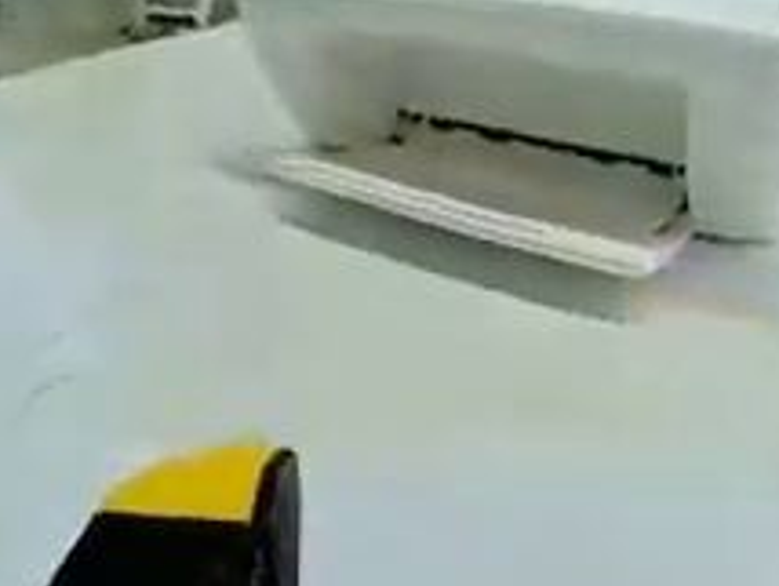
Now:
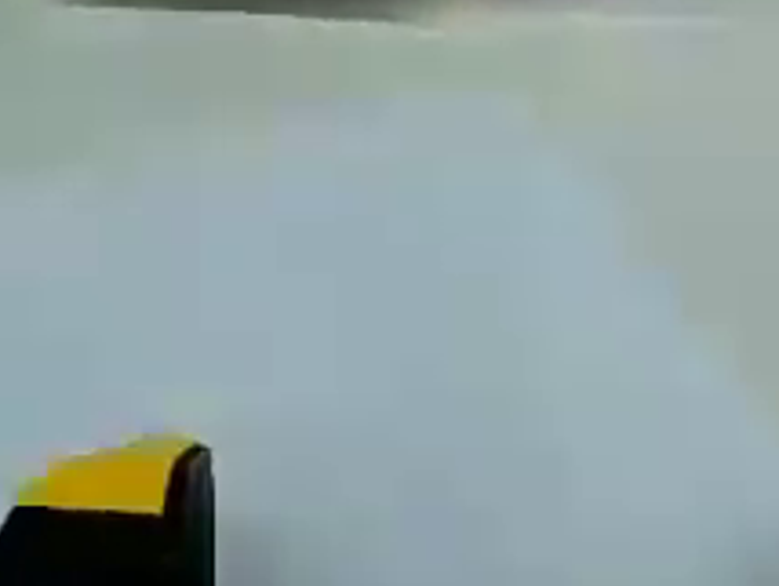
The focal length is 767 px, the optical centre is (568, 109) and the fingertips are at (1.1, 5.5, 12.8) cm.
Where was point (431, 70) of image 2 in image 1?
[634, 389]
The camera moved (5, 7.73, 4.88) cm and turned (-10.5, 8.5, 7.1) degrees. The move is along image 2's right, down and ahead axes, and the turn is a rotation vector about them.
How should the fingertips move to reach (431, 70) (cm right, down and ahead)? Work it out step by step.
Match in image 1: (634, 389)
Lens distortion: too large to triangulate
Estimated depth ≈ 29.0 cm
Right of the camera = (x − centre x) × depth / focal length = (431 − 568) × 29.0 / 767 = -5.2 cm
Down from the camera = (y − centre y) × depth / focal length = (70 − 109) × 29.0 / 767 = -1.5 cm
Offset = (right, down, depth) − fingertips = (-5.2, -1.5, 29.0) − (1.1, 5.5, 12.8) = (-6.3, -7.0, 16.2) cm
Would closing now pinch that exact spot? no
